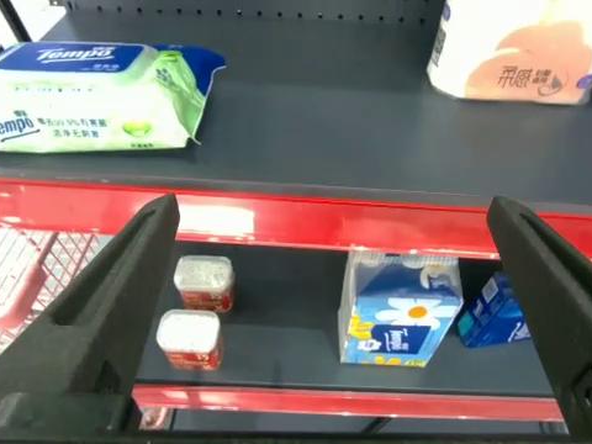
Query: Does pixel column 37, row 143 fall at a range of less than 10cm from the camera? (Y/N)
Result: N
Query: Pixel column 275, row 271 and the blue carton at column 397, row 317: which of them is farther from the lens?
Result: pixel column 275, row 271
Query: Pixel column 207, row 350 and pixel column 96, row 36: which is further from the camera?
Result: pixel column 207, row 350
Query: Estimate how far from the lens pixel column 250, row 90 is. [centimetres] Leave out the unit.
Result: 39.3
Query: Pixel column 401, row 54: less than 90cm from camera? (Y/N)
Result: Y
